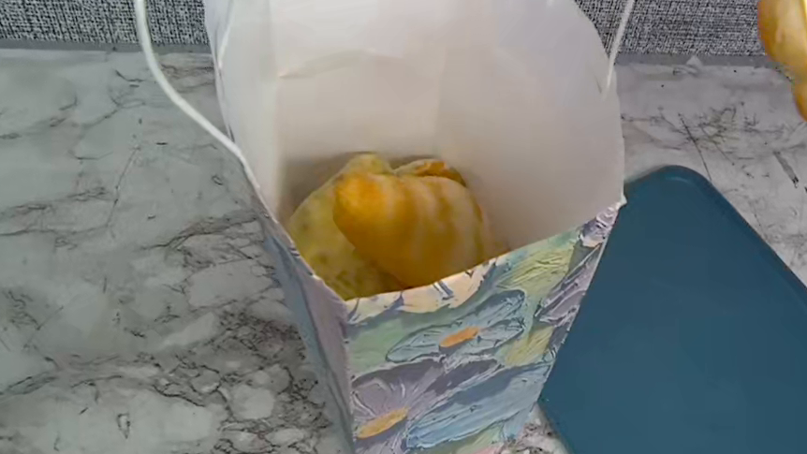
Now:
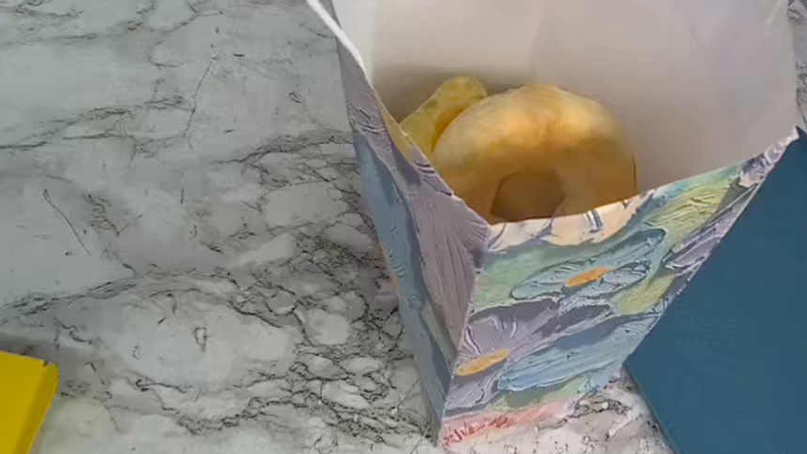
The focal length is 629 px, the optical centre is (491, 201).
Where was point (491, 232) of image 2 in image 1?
[348, 307]
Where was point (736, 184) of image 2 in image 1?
[580, 246]
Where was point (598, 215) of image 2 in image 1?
[445, 285]
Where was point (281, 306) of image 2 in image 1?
[205, 385]
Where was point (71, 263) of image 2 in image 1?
out of view
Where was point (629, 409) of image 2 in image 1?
out of view
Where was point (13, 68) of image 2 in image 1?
out of view
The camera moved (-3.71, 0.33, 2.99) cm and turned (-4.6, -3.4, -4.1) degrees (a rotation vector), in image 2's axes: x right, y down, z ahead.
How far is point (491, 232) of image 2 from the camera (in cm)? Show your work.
Match in image 1: (348, 307)
Lens distortion: small
With the camera's turn undone = (348, 307) rotated by (4.6, 3.4, 4.1) degrees = (383, 246)
Disparity in x = 383 - 491 = -108 px
Pixels from centre = 383 - 491 = -108 px
Depth = (focal length * move right - pixels from centre * move ahead) / disparity = (629 * (-3.71) - (-108) * 2.99) / (-108) = (-2333.59 - (-322.92)) / (-108) = -2010.67 / (-108) = 18.6 cm
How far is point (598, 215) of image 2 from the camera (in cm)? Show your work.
Match in image 1: (445, 285)
Lens distortion: small
With the camera's turn undone = (445, 285) rotated by (4.6, 3.4, 4.1) degrees = (479, 232)
Disparity in x = 479 - 598 = -119 px
Pixels from centre = 479 - 491 = -12 px
Depth = (focal length * move right - pixels from centre * move ahead) / disparity = (629 * (-3.71) - (-12) * 2.99) / (-119) = (-2333.59 - (-35.88)) / (-119) = -2297.71 / (-119) = 19.3 cm
